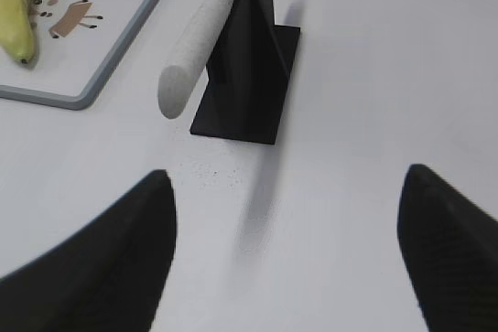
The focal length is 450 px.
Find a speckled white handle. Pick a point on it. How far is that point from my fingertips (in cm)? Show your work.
Where the fingertips would meet: at (290, 203), depth: about 12.1 cm
Speckled white handle: at (194, 48), depth: about 26.8 cm
Forward = object depth - fingertip depth = 26.8 - 12.1 = 14.7 cm
Right of the fingertips: about -5.9 cm
Down from the fingertips: about -6.2 cm
Distance = sqrt(forward^2 + right^2 + down^2) = sqrt(14.7^2 + (-5.9)^2 + (-6.2)^2) = 17.0 cm
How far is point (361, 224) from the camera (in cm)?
35.7
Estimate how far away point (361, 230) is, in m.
0.354
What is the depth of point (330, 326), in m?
0.311
